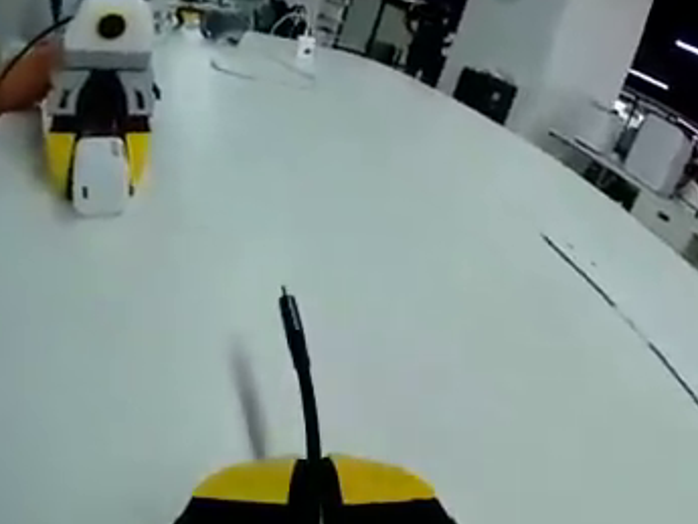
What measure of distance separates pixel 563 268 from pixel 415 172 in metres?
0.202

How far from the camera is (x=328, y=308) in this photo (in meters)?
0.231

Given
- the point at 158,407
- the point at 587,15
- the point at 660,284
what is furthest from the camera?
the point at 587,15

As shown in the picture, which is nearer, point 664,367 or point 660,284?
point 664,367

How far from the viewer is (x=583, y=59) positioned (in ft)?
8.134

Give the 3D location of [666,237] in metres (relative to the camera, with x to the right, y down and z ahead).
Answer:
(1.633, -0.137, 1.753)

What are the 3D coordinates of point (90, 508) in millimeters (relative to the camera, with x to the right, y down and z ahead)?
(-80, 78, 101)

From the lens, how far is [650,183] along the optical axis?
6.395 ft

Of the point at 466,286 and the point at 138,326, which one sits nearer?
the point at 138,326

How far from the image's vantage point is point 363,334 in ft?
0.729

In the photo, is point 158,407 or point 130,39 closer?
point 158,407

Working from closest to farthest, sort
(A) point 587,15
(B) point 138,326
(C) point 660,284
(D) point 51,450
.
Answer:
(D) point 51,450 → (B) point 138,326 → (C) point 660,284 → (A) point 587,15

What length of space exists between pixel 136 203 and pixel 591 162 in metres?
3.036

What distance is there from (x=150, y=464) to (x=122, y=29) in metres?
0.302

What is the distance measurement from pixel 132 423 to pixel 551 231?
49.5 centimetres

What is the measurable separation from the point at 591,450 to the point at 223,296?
0.725 ft

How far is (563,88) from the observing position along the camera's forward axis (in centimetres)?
256.1

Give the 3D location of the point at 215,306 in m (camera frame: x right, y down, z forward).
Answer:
(-0.065, 0.022, 0.202)

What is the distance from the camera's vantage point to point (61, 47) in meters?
0.253

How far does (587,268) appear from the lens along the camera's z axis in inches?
16.84

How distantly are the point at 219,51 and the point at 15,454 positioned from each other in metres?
1.005

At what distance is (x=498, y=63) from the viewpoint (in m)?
2.776

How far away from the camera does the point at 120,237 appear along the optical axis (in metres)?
0.221
